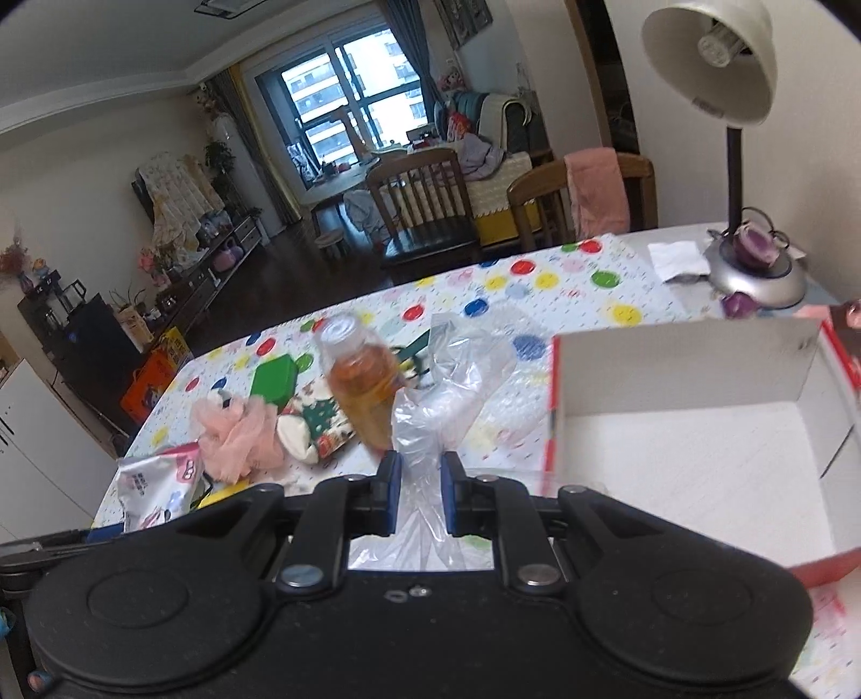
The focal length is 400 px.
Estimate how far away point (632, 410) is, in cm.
35.4
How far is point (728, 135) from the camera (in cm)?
34.3
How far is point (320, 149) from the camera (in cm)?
428.4
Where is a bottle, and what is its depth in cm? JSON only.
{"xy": [363, 375], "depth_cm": 30.6}
